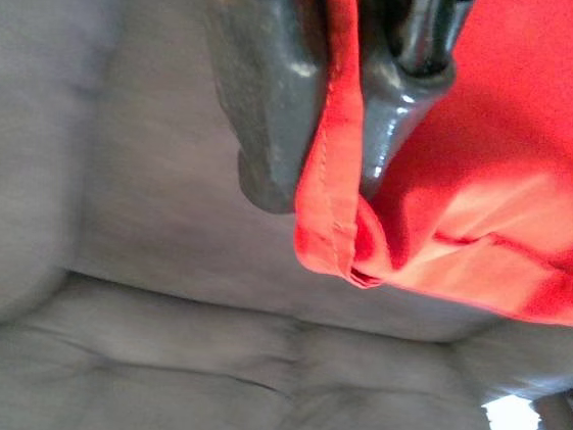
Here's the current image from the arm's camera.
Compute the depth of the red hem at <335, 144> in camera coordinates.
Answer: About 2 in
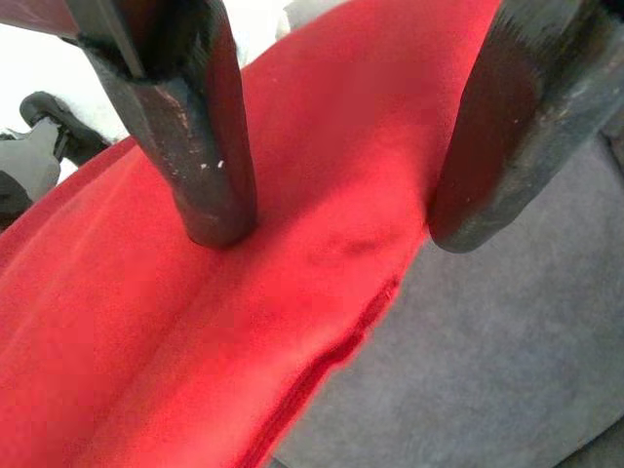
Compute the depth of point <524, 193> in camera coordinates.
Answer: About 3 in
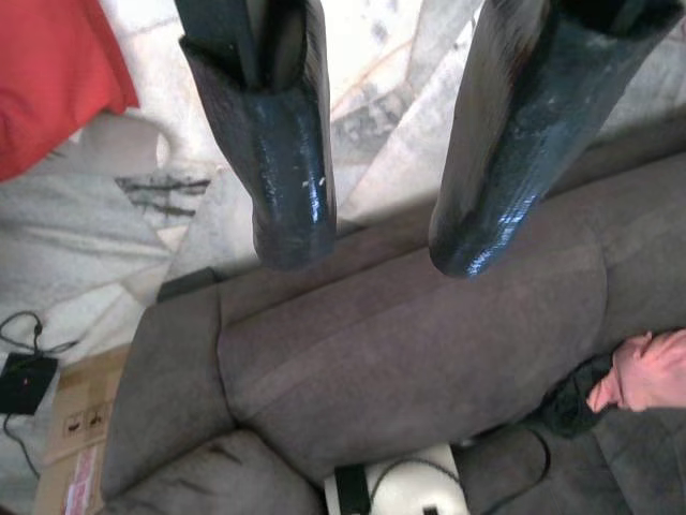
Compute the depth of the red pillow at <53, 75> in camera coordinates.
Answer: About 21 in
